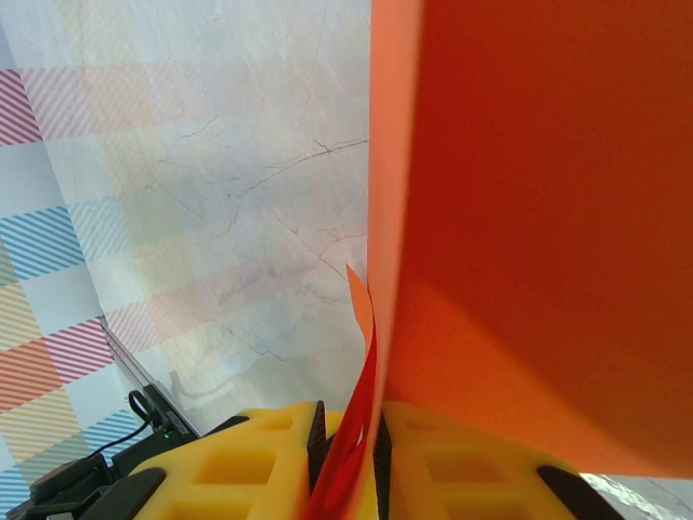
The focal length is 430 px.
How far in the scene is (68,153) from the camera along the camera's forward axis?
425 mm

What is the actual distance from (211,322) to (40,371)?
20.23 inches

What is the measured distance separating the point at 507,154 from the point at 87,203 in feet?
1.51

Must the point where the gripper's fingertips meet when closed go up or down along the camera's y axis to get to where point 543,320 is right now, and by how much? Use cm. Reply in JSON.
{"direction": "up", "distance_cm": 2.2}

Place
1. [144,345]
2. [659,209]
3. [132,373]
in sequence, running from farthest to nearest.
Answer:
[132,373] > [144,345] > [659,209]

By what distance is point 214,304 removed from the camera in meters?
0.25

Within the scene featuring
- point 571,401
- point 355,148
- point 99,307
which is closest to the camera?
point 571,401

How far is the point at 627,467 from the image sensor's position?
3.62 inches

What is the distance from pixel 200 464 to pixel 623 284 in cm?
8.1

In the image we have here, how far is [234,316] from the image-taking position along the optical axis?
0.23 meters

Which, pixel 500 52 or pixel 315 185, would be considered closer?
pixel 500 52

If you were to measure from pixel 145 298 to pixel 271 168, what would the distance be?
0.28 meters

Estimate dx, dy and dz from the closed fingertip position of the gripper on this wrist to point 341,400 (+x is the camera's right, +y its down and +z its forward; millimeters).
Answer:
(-1, 23, 85)

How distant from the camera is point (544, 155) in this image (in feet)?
0.27

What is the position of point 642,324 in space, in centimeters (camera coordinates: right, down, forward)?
(5.7, 1.2, 7.9)

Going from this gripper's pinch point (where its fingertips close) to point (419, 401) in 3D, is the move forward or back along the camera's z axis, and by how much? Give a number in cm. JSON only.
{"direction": "forward", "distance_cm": 3.3}

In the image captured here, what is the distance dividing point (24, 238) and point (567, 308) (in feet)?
2.21

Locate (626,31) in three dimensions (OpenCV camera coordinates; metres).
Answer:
(0.046, -0.037, 0.067)

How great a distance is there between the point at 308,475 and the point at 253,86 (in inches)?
5.10

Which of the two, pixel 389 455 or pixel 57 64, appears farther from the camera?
pixel 57 64

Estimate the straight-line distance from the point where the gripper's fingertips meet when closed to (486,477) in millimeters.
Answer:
33

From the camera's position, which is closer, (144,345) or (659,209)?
(659,209)

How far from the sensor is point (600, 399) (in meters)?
0.09

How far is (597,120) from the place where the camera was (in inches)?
2.90

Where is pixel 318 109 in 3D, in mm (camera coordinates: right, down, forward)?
(-7, -46, 130)

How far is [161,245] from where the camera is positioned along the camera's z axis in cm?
29.3

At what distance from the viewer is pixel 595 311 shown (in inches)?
3.33
